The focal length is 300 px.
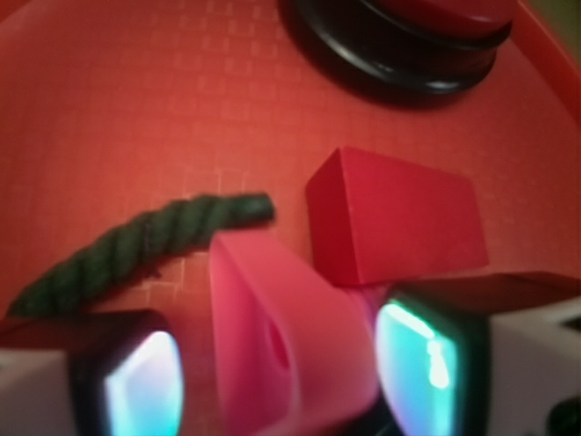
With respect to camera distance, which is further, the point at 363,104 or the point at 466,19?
the point at 363,104

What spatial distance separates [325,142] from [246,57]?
0.038m

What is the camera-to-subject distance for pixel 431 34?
85 millimetres

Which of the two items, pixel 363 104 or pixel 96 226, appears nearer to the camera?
pixel 96 226

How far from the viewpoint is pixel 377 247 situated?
69 millimetres

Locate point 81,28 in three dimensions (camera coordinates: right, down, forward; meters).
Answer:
(-0.066, -0.061, 0.087)

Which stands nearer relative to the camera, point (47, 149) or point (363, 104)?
point (47, 149)

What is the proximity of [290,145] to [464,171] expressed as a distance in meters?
0.062

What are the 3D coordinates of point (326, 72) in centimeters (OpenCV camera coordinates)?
(1.2, -4.9, 10.2)

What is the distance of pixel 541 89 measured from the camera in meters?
0.124

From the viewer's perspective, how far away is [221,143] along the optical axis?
0.089m

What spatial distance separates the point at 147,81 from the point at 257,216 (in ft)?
0.175

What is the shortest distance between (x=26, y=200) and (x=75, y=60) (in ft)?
0.148

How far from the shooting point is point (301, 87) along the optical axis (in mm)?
98

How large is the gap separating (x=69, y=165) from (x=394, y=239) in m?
0.088

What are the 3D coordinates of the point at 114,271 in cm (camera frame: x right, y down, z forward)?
(-4.4, 1.3, 7.1)

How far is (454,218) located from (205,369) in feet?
0.261

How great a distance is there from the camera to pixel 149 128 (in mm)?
85

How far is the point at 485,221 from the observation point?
103 millimetres

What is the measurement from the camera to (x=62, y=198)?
7.6 centimetres

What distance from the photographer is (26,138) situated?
0.077 meters
